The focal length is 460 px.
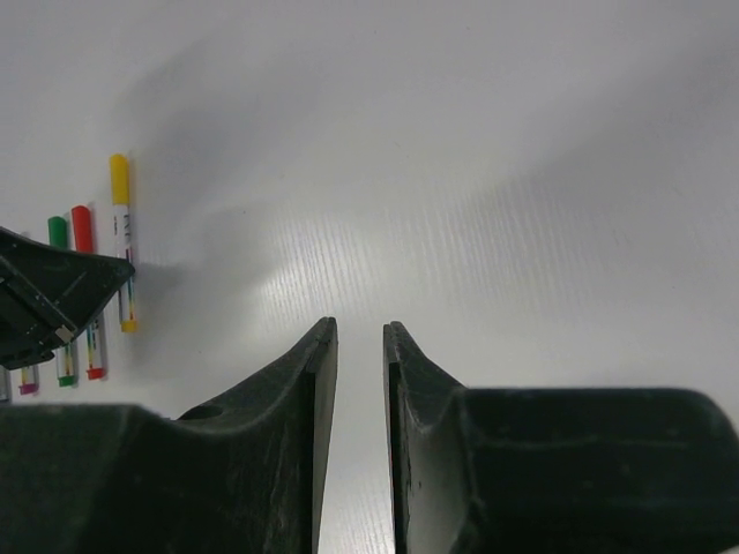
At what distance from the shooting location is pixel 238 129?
326 millimetres

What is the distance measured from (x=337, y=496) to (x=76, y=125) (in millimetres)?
379

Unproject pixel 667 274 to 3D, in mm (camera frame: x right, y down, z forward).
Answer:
(141, 0, 219)

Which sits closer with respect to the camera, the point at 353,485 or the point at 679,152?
the point at 679,152

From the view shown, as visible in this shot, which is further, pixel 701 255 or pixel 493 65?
pixel 493 65

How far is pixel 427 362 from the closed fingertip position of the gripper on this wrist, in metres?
0.05

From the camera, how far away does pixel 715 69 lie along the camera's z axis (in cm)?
22.1

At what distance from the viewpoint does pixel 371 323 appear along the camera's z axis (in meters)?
0.27

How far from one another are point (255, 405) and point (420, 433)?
0.120 ft

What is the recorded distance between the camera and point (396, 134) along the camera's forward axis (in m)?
0.28

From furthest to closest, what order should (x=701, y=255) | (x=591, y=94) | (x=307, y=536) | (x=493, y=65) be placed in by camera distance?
(x=493, y=65) > (x=591, y=94) > (x=701, y=255) > (x=307, y=536)

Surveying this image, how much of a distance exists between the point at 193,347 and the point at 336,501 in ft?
0.47

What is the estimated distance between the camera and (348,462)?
0.27 meters

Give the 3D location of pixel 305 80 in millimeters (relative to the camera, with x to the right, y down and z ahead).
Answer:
(-50, -133, 310)

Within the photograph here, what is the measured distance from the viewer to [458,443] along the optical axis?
4.1cm

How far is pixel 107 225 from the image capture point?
36.5 cm

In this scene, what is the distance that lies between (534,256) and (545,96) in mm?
90

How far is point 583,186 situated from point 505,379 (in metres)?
0.11

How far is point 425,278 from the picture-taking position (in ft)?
0.86

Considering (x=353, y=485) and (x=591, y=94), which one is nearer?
(x=591, y=94)

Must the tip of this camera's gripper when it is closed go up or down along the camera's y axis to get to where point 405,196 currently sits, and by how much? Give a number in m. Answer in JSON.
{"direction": "up", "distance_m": 0.063}

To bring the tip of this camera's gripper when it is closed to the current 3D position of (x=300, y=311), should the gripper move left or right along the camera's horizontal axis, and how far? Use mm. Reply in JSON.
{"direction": "left", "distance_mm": 46}

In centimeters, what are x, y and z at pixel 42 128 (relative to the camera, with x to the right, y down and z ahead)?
(-30.9, -13.3, 41.2)

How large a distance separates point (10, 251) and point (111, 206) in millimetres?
113

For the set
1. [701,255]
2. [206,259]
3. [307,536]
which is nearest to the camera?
[307,536]

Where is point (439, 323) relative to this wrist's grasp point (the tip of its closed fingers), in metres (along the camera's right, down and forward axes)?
(0.038, 0.011, 0.108)

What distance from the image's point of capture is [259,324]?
301mm
